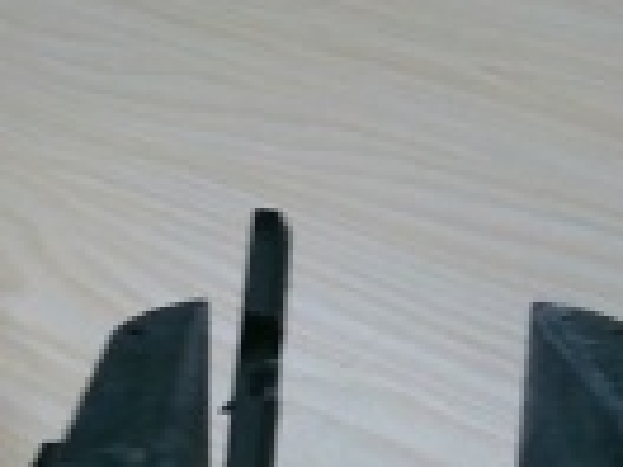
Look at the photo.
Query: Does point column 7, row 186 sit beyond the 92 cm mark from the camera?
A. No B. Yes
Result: A
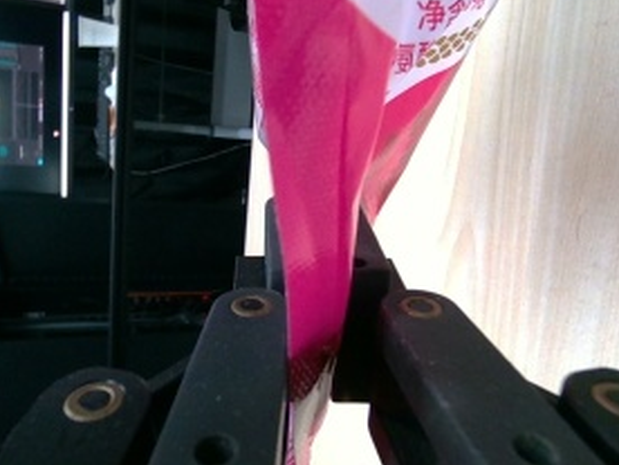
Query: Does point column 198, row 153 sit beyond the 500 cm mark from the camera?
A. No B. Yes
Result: A
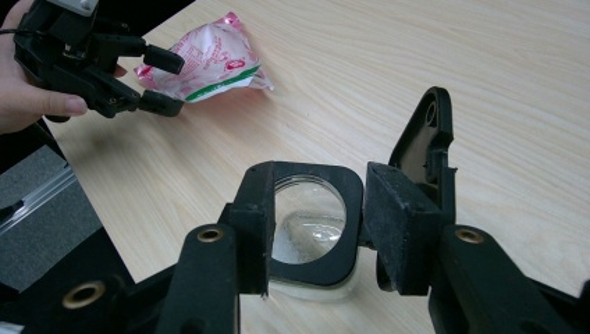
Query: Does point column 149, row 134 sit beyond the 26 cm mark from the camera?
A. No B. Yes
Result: B
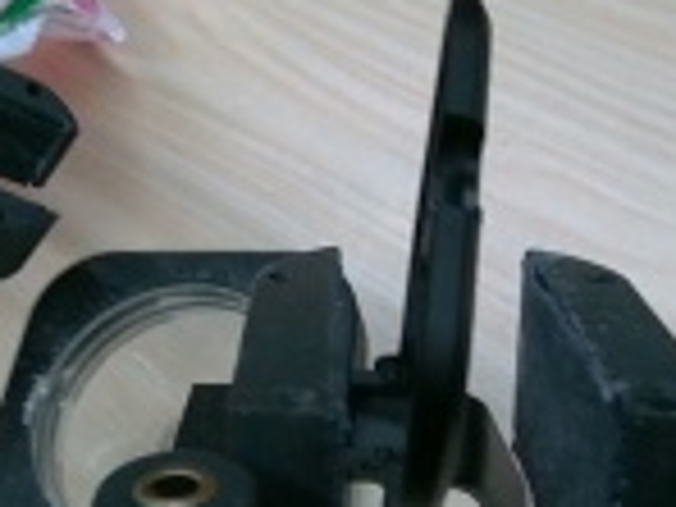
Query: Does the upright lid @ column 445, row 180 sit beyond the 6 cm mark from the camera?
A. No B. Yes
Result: B
